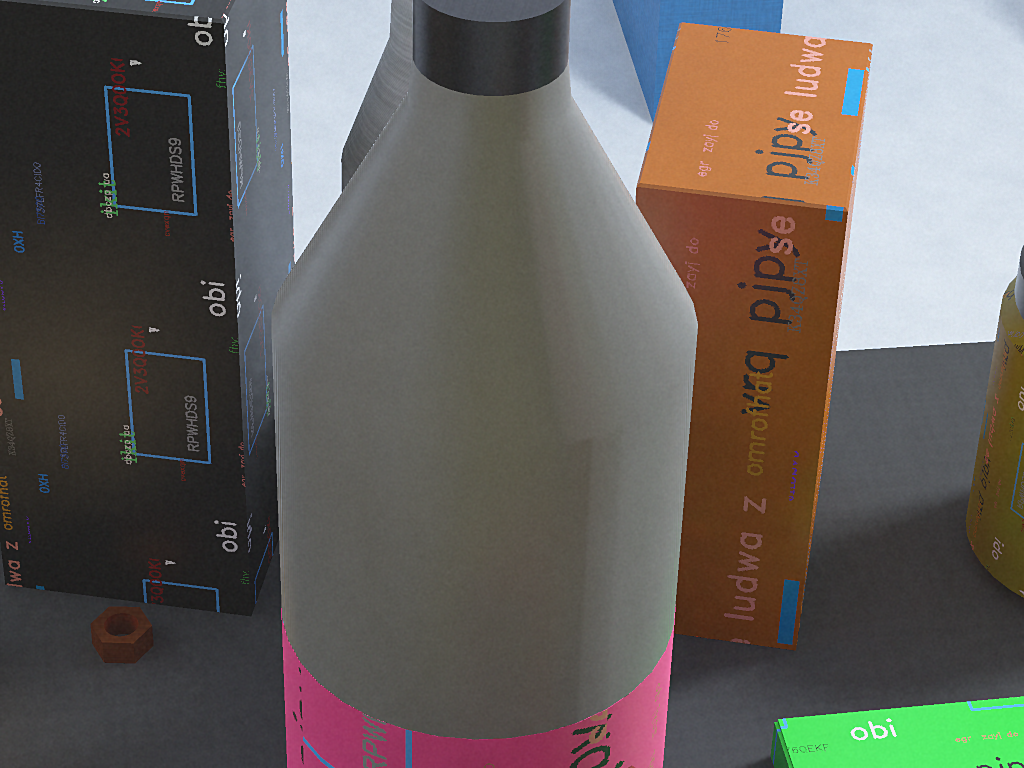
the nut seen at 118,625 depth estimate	819 mm
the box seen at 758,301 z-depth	747 mm
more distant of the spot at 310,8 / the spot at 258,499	the spot at 310,8
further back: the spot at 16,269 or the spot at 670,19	the spot at 670,19
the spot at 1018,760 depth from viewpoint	767 mm
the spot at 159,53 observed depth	711 mm
